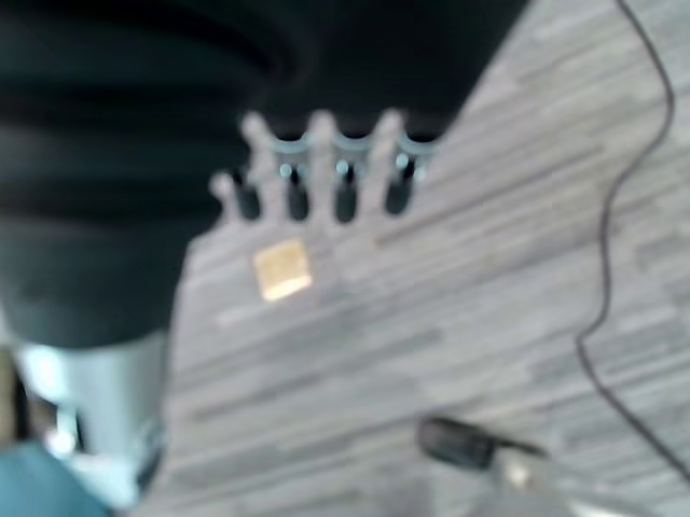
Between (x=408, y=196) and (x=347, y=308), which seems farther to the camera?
(x=347, y=308)

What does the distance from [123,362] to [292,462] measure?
0.60 m

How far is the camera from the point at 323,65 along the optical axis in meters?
0.10

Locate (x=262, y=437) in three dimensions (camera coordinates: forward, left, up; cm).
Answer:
(63.7, 12.4, -30.4)

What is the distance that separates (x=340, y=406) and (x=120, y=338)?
1.827ft

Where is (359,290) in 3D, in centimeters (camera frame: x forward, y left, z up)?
(62.8, -5.7, -2.9)

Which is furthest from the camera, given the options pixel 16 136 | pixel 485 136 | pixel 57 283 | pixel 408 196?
pixel 485 136

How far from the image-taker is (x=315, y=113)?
3.90 inches

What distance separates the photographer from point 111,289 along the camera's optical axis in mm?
92

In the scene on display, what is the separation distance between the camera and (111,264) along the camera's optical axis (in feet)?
0.28

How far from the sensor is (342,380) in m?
0.61

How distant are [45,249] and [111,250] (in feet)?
0.04

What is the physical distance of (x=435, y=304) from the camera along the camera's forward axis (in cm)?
59.3

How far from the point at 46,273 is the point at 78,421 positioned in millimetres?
70

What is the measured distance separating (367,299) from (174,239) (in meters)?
0.55

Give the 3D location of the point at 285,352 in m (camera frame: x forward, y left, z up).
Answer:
(0.648, 0.083, -0.149)

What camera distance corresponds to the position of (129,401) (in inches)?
4.98

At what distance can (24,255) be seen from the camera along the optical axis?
79 millimetres

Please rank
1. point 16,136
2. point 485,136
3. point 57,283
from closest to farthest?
point 16,136, point 57,283, point 485,136

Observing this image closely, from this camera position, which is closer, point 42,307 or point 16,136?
point 16,136

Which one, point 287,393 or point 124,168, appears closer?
point 124,168

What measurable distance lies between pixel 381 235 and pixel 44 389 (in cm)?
56.6

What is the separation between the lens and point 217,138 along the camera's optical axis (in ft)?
0.24
